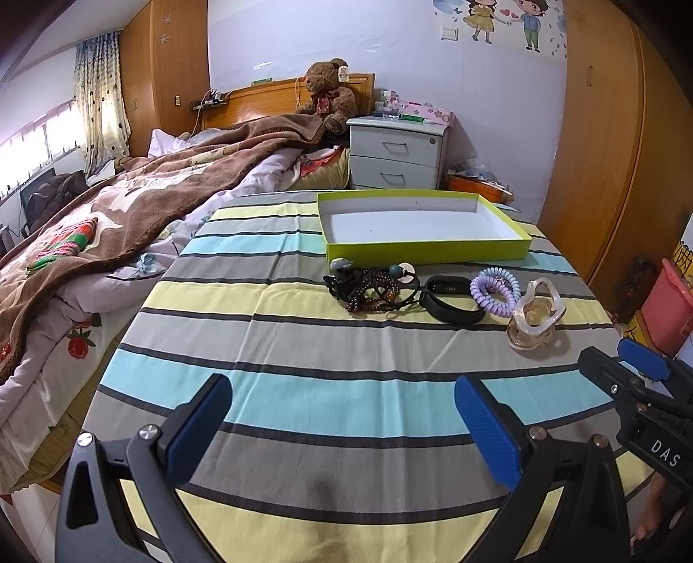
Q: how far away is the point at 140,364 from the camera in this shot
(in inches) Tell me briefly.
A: The range from the camera to the point at 140,364 is 7.4 inches.
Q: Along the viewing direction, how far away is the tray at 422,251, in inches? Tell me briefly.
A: The tray at 422,251 has a depth from the camera of 10.8 inches.
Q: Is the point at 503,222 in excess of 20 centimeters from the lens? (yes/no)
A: yes
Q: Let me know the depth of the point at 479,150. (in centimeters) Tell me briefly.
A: The distance between the lens and the point at 479,150 is 114.3 centimeters.
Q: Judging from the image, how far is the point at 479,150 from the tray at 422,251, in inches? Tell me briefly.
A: The tray at 422,251 lies at a distance from the point at 479,150 of about 52.0 inches.
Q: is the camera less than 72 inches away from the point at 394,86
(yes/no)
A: yes
